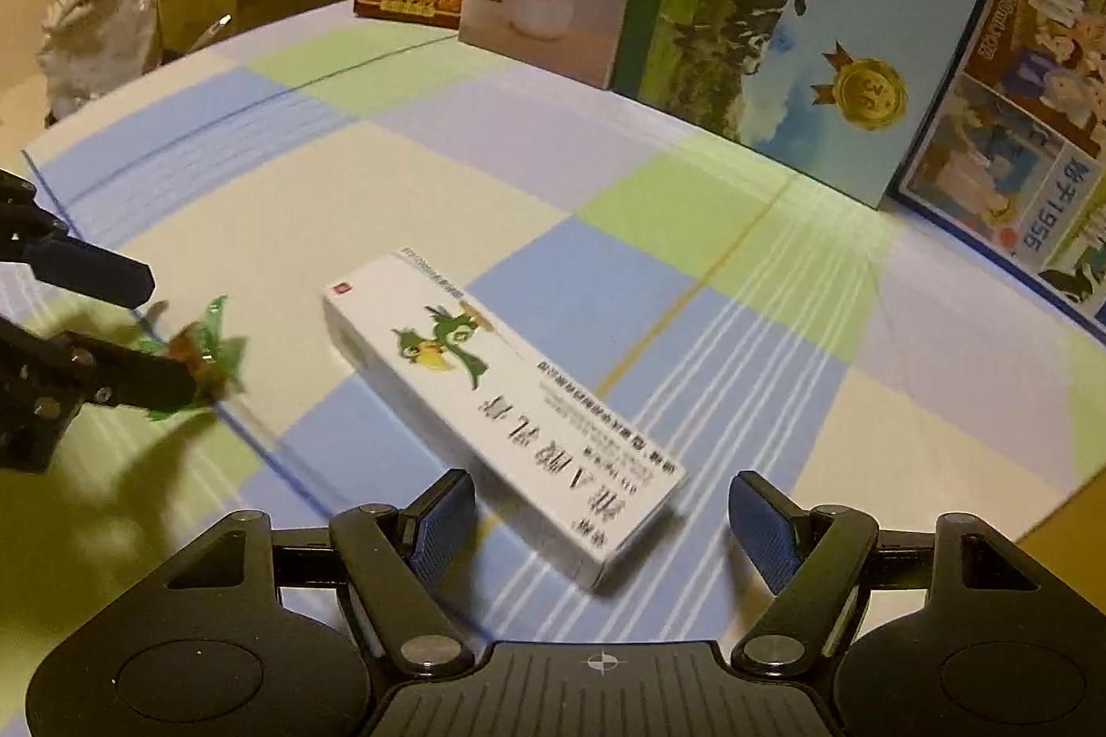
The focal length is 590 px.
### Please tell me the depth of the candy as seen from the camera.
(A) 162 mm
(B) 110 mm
(A)

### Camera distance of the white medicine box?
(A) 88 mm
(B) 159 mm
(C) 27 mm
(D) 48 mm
(B)

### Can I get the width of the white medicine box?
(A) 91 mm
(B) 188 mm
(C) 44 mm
(C)

